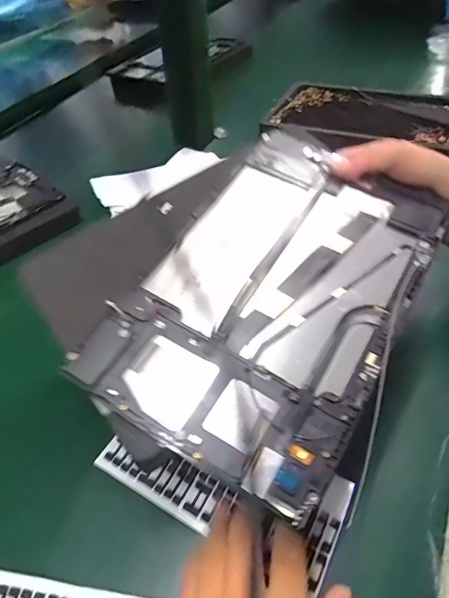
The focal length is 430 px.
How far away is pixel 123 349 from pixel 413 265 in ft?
0.61

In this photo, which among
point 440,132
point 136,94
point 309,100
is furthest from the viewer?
point 136,94

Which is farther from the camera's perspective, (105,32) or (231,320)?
(105,32)

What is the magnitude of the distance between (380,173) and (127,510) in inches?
11.22

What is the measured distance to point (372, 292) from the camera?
0.862 ft

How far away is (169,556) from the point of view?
24.7 cm

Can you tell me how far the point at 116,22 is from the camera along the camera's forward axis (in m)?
1.11

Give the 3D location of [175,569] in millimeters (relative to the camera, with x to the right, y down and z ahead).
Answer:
(-28, 154, 243)

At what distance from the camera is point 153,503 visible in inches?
10.58

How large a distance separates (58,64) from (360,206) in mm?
1137

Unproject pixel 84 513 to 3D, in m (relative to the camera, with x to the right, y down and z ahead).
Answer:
(-0.087, 0.132, 0.263)

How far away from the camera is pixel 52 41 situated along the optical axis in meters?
1.09

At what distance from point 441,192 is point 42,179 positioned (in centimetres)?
42.5

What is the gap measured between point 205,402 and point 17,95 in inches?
49.68

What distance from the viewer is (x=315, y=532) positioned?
25.3 centimetres

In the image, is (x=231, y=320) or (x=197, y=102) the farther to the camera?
(x=197, y=102)

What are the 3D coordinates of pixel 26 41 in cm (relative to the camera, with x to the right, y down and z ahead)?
(-49.8, -64.8, 107.3)

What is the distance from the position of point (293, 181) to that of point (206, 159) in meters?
0.27

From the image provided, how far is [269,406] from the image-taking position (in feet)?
0.74

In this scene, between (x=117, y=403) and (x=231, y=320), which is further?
(x=231, y=320)

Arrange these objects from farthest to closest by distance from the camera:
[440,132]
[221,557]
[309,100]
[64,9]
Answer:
[64,9], [309,100], [440,132], [221,557]

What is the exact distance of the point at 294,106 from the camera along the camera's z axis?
618 mm

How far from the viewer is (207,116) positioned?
56.9cm
